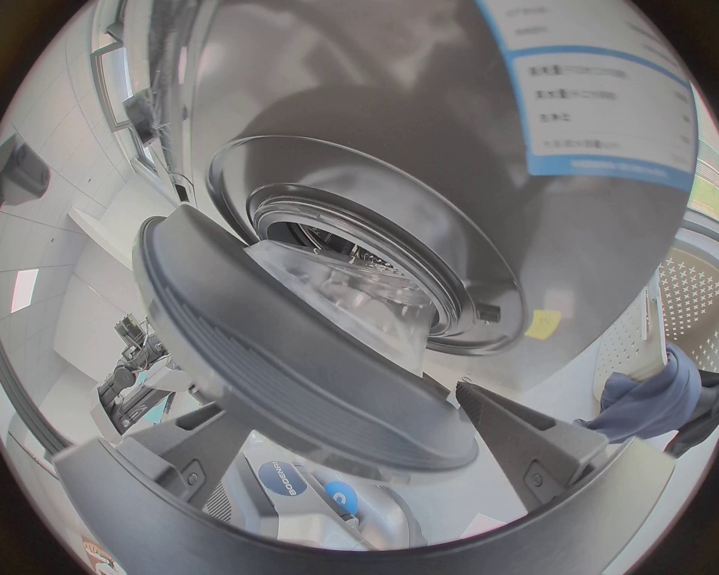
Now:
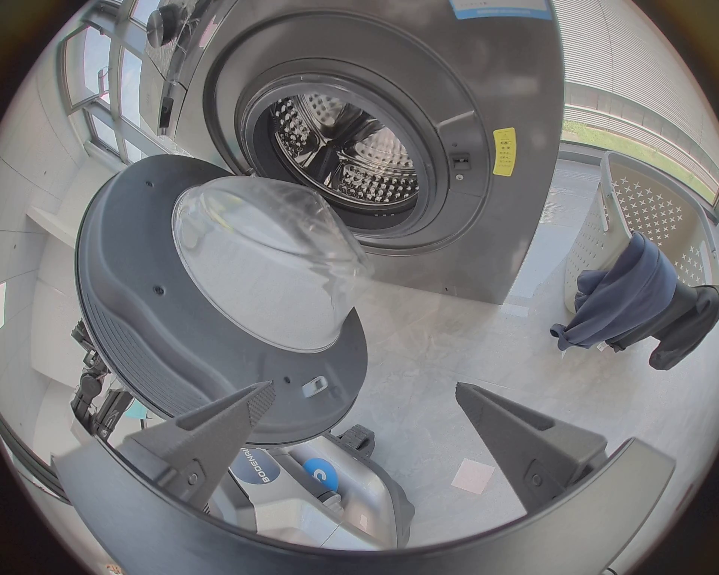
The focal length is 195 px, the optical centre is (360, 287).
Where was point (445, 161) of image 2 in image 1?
[470, 307]
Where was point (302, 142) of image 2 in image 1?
hidden
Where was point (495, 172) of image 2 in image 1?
[528, 334]
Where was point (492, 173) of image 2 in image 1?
[524, 332]
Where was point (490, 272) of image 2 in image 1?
[513, 376]
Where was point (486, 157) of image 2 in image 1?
[519, 320]
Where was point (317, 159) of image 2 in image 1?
hidden
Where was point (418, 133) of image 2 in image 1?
[440, 282]
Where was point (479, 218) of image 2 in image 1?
[503, 349]
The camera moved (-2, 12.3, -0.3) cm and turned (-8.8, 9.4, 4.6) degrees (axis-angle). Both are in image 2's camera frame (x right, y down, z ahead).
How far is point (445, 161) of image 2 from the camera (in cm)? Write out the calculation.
Match in image 1: (470, 307)
Lens distortion: too large to triangulate
Depth by eye ≈ 18.1 cm
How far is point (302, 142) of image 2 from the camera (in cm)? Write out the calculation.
Match in image 1: hidden, so can't triangulate
Depth by eye ≈ 48.6 cm
